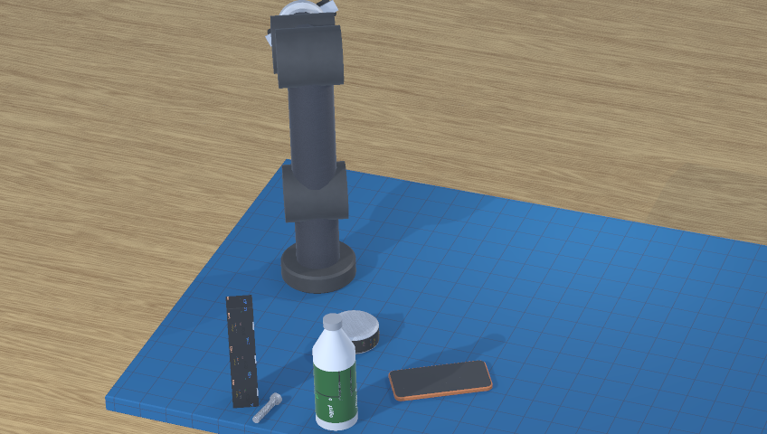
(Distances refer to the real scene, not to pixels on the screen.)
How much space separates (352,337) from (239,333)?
0.819 feet

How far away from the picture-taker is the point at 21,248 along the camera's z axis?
665.9 centimetres

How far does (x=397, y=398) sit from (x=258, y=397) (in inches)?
8.80

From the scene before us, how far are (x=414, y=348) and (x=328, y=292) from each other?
0.221 m

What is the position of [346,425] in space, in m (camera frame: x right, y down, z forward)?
(-0.058, 0.331, 4.684)

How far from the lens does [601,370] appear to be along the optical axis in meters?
4.802

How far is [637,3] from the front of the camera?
7.539 meters

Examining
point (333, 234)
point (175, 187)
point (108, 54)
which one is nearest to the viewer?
point (333, 234)

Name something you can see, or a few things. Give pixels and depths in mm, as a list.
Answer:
- phone [440, 381]: 4774 mm
- bolt [268, 407]: 4719 mm

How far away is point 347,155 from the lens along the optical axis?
6954 millimetres

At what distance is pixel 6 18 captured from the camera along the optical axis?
7.558m

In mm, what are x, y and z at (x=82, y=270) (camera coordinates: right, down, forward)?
(-669, 120, 6576)

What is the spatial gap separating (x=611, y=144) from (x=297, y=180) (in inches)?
84.98

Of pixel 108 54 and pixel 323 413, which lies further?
pixel 108 54

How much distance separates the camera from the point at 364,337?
15.882 feet

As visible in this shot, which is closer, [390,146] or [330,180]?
[330,180]

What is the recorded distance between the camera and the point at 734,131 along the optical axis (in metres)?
7.001

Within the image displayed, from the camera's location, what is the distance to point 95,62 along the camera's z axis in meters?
7.355
